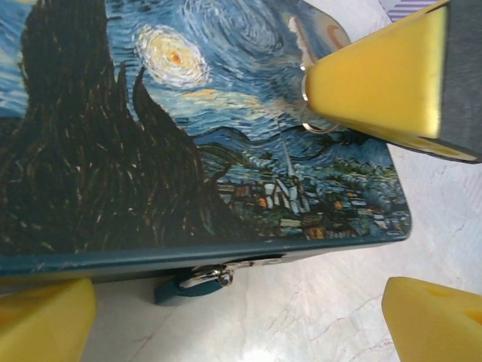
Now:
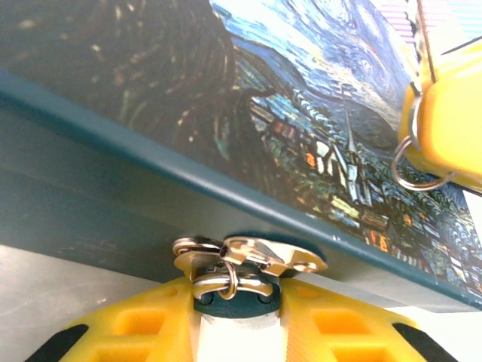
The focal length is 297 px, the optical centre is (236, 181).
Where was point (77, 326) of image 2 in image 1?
on the gripper
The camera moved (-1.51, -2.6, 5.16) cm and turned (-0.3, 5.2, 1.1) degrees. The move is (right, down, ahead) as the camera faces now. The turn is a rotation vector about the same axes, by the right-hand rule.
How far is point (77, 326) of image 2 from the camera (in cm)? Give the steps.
In image 1: it moves with the camera, so can't triangulate
Depth ≈ 6.2 cm
